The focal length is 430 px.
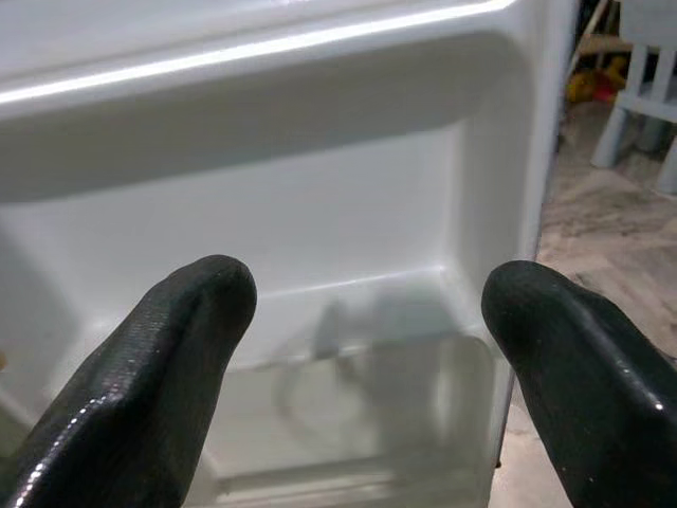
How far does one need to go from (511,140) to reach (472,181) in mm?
51

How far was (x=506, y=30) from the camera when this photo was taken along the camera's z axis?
202mm

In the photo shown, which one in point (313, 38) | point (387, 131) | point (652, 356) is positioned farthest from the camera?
point (387, 131)

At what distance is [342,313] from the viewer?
0.333m

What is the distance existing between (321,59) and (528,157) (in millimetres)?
120

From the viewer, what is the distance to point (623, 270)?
1.133 m

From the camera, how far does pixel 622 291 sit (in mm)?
1076

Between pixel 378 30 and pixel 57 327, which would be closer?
pixel 378 30

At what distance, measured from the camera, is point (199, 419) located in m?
0.075

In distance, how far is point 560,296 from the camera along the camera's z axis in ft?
0.261

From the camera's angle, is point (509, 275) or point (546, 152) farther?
point (546, 152)

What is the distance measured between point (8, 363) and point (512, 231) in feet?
1.146

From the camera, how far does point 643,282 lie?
1094 mm

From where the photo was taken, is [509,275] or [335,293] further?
[335,293]

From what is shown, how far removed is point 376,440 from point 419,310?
202 millimetres

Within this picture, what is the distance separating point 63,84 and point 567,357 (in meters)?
0.234

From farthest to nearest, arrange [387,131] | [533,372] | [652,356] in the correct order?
[387,131], [533,372], [652,356]

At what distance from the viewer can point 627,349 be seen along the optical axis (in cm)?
6.4

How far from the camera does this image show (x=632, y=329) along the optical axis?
0.220 ft

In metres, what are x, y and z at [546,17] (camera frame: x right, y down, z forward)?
(0.094, -0.108, 0.195)

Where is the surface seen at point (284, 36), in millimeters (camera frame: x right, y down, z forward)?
(-26, -100, 196)

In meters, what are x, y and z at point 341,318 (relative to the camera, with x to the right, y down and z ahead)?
(0.000, 0.050, 0.332)
